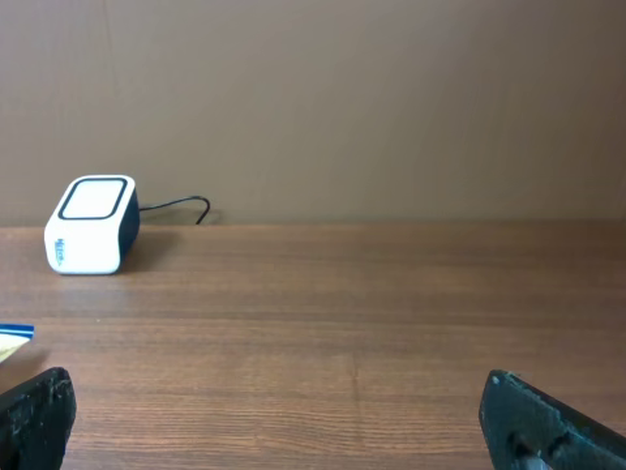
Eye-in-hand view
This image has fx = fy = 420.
Find the distance between the surface at (624,46) and the surface at (278,444).
(a) 0.622m
(b) 0.314m
a

So how much further back is the surface at (577,205) than the surface at (278,444), then?
(a) 0.358m
(b) 0.518m
a

Tell me which of the surface at (587,448) and the surface at (524,307) sits nearer to the lens.
(a) the surface at (587,448)
(b) the surface at (524,307)
a

Can you tell me whether the surface at (269,400) or the surface at (624,46) is closer to the camera?
(a) the surface at (624,46)
(b) the surface at (269,400)
b

For the log: distance between the surface at (524,307) and the surface at (577,205)?
(a) 0.534m
(b) 0.290m
b

How far is the surface at (425,306) from where the picture was taken?
(a) 0.267m
(b) 0.447m
b

